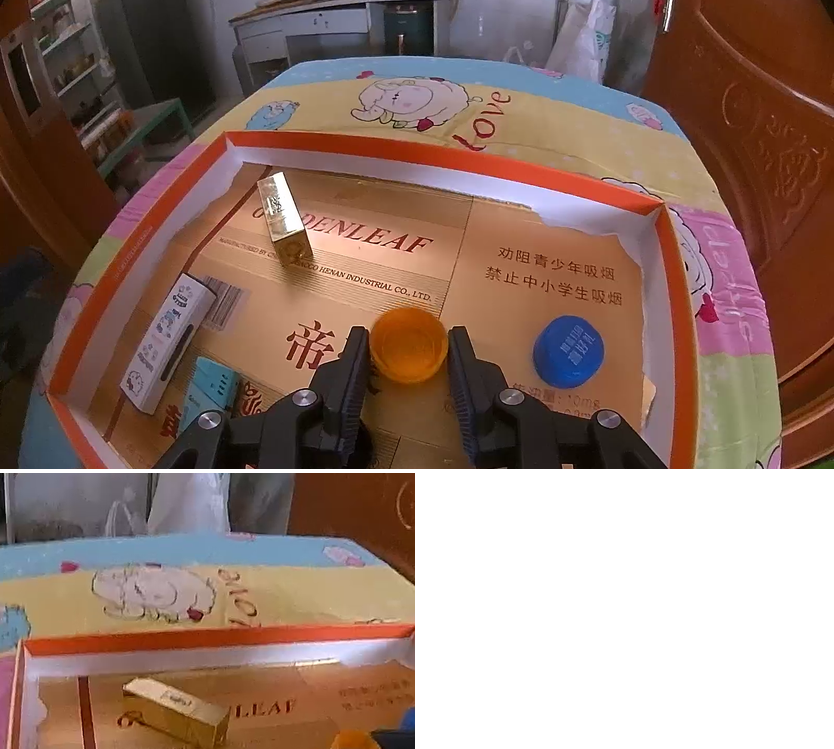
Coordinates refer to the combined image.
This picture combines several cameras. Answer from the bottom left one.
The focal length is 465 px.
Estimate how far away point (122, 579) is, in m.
0.43
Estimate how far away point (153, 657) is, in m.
0.30
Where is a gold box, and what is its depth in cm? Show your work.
Position in the image: (176, 712)
Endpoints: (122, 691), (226, 734)
Size in pixels = sqrt((226 - 122)^2 + (734 - 691)^2) = 113 px
Actual size: about 6.3 cm
Distance from the camera = focal length * actual size / size in pixels = 465 * 6.3 / 113 = 25.9 cm
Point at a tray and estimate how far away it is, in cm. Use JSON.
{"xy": [221, 639], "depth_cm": 29.9}
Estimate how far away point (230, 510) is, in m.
1.70
